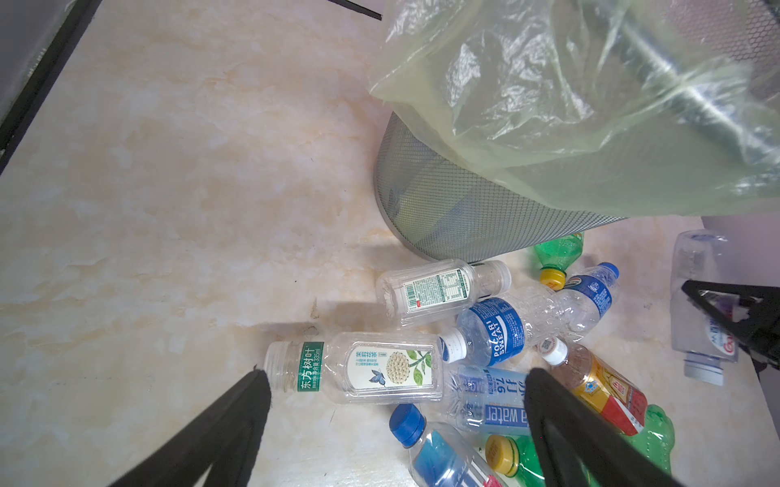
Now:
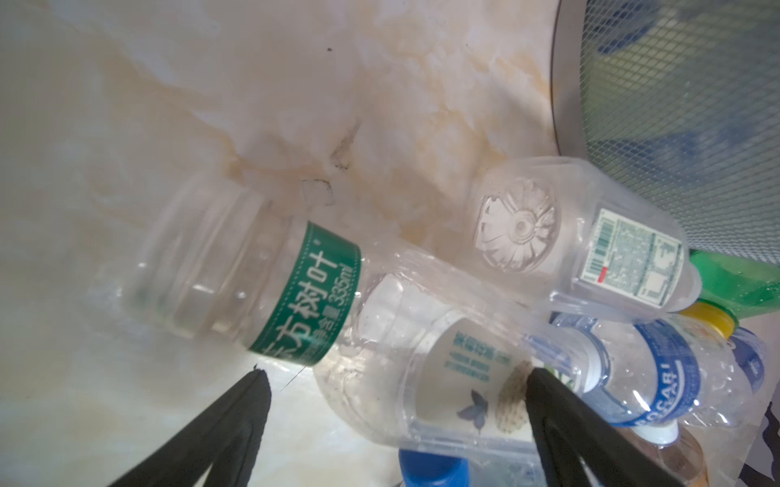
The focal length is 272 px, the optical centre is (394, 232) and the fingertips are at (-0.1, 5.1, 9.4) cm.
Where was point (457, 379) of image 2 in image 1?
[363, 368]
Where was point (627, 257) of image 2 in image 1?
[427, 291]
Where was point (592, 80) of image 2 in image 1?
[398, 224]
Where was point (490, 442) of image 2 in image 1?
[392, 389]
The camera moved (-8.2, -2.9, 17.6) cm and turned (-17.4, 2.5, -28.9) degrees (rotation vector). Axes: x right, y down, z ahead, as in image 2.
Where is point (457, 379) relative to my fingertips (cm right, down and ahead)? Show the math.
Same point in image 1: (363, 368)
Lens distortion: small, but non-square pixels can throw off triangulation
Depth by eye ≈ 8.1 cm
Right of the camera ≈ 1.9 cm
Down from the camera ≈ 4.1 cm
From the fingertips = (right, down, depth) - fingertips = (1.9, 4.1, 8.1) - (-0.1, 5.1, 9.4) = (2.0, -1.0, -1.3) cm
Between the fingers? maybe
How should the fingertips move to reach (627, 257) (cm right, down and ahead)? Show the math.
Same point in image 1: (427, 291)
Lens distortion: small
With the camera's turn undone = (427, 291) rotated by (17.4, -2.5, 28.9) degrees = (403, 216)
Disparity in x = 403 - 627 = -224 px
Pixels from centre = 403 - 394 = 9 px
Depth = (focal length * move right - pixels from centre * move ahead) / disparity = (272 * (-8.2) - 9 * 17.6) / (-224) = (-2230.4 - 158.4) / (-224) = -2388.8 / (-224) = 10.7 cm
Right of the camera = (x - centre x) * depth / focal length = (627 - 394) * 10.7 / 272 = 9.2 cm
Down from the camera = (y - centre y) * depth / focal length = (257 - 232) * 10.7 / 272 = 1.0 cm
From the fingertips = (right, down, depth) - fingertips = (9.2, 1.0, 10.7) - (-0.1, 5.1, 9.4) = (9.3, -4.1, 1.3) cm
Between the fingers? no
